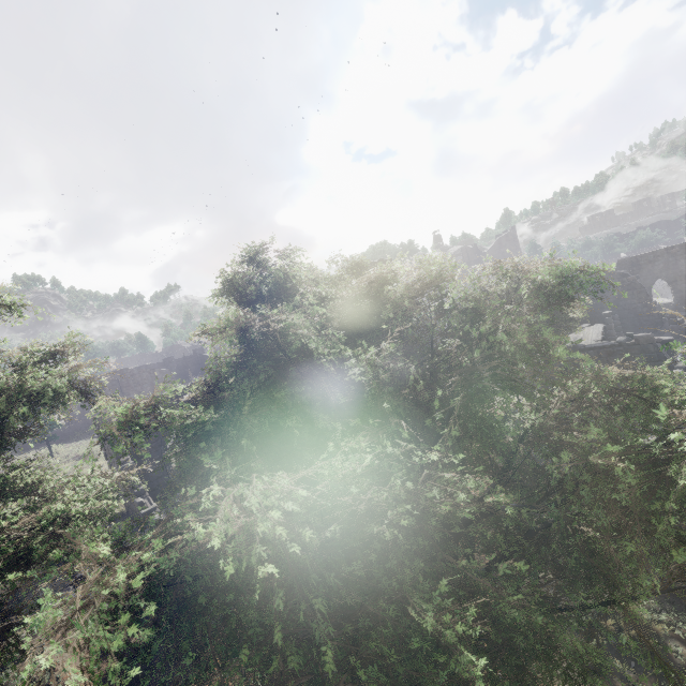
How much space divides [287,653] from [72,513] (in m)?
4.90

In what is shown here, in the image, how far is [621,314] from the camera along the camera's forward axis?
31.1 metres

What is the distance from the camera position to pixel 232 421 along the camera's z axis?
12.3 ft

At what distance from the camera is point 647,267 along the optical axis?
3619 cm

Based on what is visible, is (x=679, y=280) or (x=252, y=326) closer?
(x=252, y=326)

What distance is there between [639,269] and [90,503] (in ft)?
159

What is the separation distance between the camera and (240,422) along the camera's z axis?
3902 mm

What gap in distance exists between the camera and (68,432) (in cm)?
3638

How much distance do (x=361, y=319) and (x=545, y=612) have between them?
5.58 meters

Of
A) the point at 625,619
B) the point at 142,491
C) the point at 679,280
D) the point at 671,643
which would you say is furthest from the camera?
the point at 679,280

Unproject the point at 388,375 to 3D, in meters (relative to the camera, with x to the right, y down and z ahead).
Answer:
(0.58, 0.42, 4.38)

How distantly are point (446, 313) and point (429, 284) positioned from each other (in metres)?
0.70

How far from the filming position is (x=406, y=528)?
8.43ft

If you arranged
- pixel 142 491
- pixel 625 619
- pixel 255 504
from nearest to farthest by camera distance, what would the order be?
pixel 255 504 → pixel 625 619 → pixel 142 491

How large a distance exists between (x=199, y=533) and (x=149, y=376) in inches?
1882

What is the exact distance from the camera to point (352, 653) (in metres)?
1.98

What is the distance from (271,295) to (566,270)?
5546 millimetres

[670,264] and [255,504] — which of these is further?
[670,264]

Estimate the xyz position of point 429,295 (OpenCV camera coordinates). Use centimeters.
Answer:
(140, -78, 557)

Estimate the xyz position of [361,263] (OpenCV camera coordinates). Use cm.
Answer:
(61, -261, 1120)

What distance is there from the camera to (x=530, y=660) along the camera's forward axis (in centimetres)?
290

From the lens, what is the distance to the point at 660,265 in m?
35.5

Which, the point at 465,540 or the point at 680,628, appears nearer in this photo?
the point at 465,540
